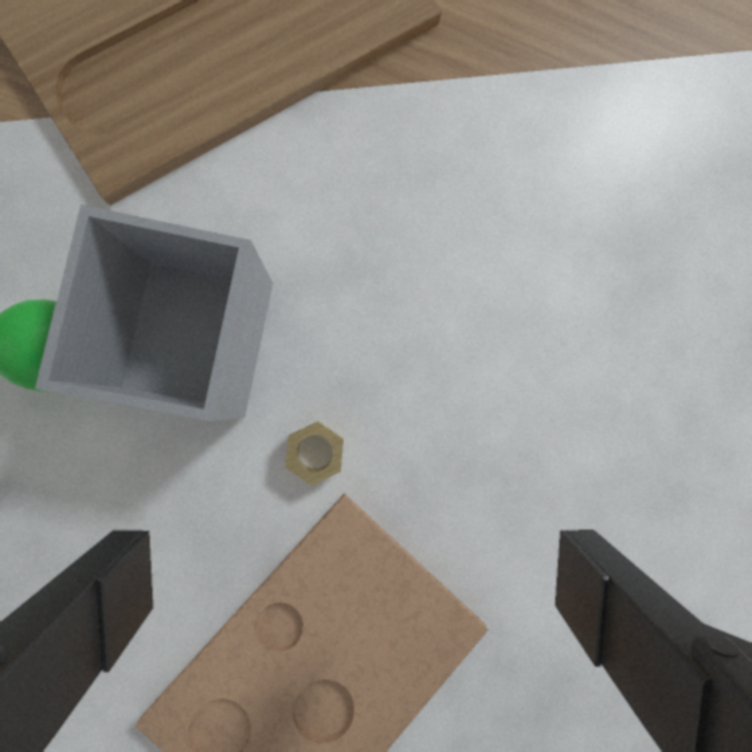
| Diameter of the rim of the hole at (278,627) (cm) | 2.2 cm |
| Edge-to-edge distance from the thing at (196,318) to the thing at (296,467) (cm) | 2.3 cm |
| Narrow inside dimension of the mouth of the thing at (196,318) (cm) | 5.4 cm |
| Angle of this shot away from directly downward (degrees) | 6 degrees |
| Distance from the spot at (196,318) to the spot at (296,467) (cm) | 8.6 cm |
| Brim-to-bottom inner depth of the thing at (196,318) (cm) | 5.8 cm |
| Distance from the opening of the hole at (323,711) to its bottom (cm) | 0.5 cm |
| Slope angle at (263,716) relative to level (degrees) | 0 degrees |
